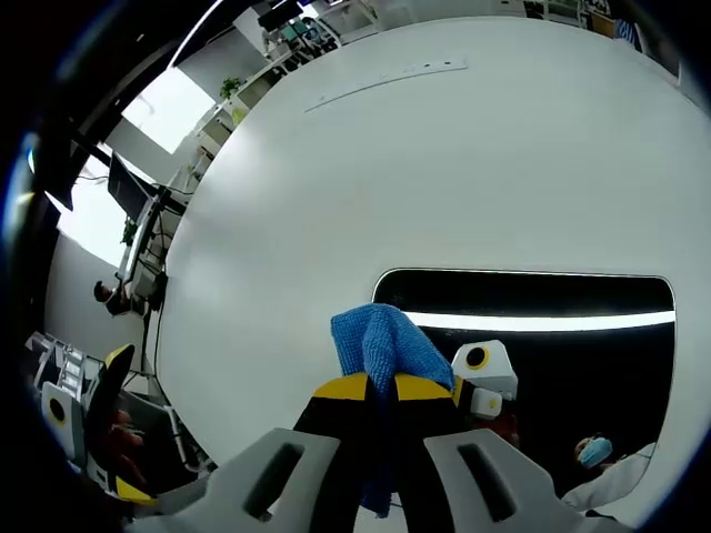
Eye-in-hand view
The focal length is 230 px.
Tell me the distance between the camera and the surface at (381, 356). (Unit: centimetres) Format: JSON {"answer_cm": 10.1}
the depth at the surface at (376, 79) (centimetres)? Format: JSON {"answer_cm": 29.0}
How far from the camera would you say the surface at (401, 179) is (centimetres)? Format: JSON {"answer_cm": 18.4}
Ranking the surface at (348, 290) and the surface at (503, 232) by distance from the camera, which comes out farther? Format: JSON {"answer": "surface at (348, 290)"}
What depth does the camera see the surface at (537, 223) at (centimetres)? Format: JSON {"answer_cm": 12.4}
